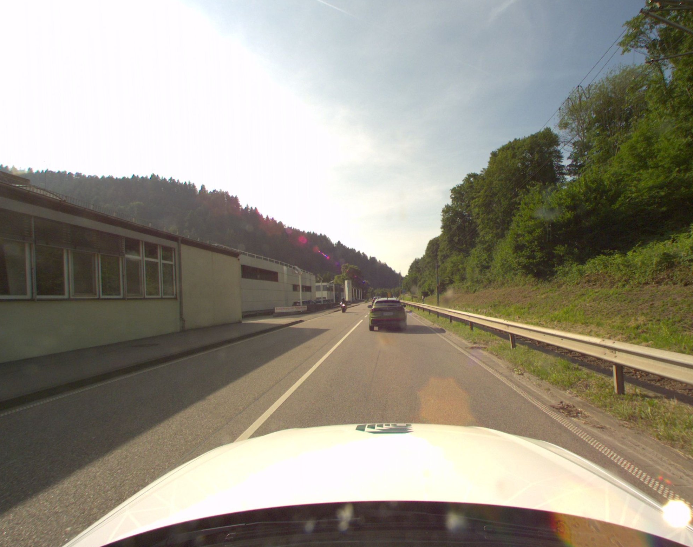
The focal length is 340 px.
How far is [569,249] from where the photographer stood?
1036 inches

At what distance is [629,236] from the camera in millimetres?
25181

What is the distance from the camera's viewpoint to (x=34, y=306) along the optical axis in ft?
31.5

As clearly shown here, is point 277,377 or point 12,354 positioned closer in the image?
point 277,377

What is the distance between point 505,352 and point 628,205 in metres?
28.8

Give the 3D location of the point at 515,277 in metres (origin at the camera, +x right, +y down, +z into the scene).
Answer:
(18.90, 0.41, 36.27)

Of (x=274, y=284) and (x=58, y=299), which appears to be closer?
(x=58, y=299)

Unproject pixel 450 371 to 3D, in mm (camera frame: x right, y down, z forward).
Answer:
(2165, 1981, 6705)

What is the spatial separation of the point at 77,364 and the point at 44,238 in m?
3.82

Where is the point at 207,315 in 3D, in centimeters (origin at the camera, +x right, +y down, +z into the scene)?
(-689, 214, 1792)

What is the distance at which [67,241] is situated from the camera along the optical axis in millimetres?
10589

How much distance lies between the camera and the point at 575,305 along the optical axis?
19620 mm

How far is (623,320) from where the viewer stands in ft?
46.9

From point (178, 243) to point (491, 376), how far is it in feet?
46.3

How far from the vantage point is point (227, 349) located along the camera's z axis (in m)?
10.9

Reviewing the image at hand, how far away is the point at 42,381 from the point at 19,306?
12.4 feet

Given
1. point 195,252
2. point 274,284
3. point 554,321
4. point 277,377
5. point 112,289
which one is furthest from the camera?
point 274,284

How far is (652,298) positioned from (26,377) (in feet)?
72.0

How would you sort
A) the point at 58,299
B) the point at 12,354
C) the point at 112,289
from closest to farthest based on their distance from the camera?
1. the point at 12,354
2. the point at 58,299
3. the point at 112,289

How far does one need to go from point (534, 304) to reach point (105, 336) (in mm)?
26161

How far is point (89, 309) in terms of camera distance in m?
11.2

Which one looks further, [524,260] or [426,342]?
[524,260]

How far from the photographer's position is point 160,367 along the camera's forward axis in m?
8.37
